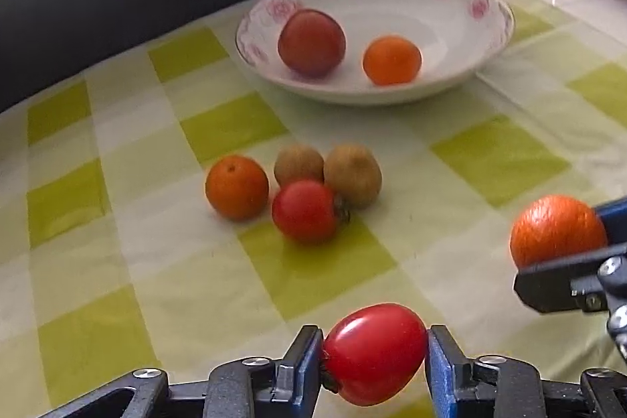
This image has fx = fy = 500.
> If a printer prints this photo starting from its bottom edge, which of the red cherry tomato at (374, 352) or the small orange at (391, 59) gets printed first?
The red cherry tomato
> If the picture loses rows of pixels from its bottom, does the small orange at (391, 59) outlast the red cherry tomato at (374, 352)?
Yes
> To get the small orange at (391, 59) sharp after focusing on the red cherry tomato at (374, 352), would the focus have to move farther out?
Yes
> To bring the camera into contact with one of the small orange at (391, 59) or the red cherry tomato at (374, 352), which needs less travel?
The red cherry tomato
